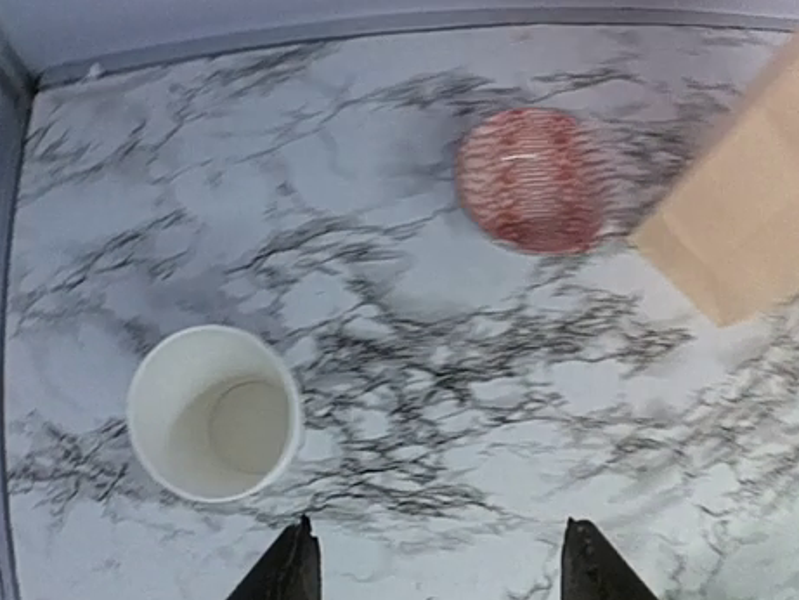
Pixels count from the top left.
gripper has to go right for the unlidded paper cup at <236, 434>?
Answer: no
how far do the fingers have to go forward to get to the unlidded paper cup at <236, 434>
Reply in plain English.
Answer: Projected onto the approach axis, the distance from the fingertips to the unlidded paper cup at <236, 434> comes to 20.6 centimeters.
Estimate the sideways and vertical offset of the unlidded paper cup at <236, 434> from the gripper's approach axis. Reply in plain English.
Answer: The in-plane displacement from the gripper axis to the unlidded paper cup at <236, 434> amounts to 12.9 centimeters to the left and 16.8 centimeters down.
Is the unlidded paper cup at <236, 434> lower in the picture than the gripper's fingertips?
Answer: No.
